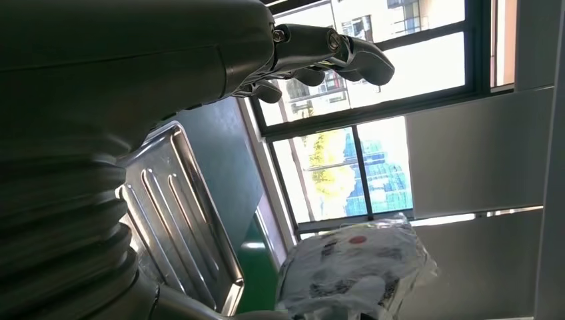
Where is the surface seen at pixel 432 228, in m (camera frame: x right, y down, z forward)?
(1.187, 0.560, 2.266)

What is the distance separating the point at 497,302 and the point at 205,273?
278.3 cm

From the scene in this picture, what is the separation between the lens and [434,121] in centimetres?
191.4

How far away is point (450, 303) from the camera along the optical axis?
2.389 metres

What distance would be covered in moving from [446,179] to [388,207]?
26.74 inches

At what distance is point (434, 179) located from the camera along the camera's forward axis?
81.28 inches

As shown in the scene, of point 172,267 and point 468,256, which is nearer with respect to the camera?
point 172,267

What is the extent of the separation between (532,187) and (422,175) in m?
0.682

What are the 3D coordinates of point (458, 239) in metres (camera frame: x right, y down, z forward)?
(1.371, 0.642, 2.233)

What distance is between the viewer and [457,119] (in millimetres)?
1868

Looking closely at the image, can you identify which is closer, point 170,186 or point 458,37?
point 170,186

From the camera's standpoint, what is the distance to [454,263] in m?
2.289

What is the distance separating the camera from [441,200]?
6.930 feet

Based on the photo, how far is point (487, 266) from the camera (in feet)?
7.295

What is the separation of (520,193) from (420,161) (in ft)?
2.229

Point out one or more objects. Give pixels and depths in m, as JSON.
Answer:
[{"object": "steel tray", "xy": [180, 220], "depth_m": 0.406}]

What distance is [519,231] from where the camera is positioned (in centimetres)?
208.7
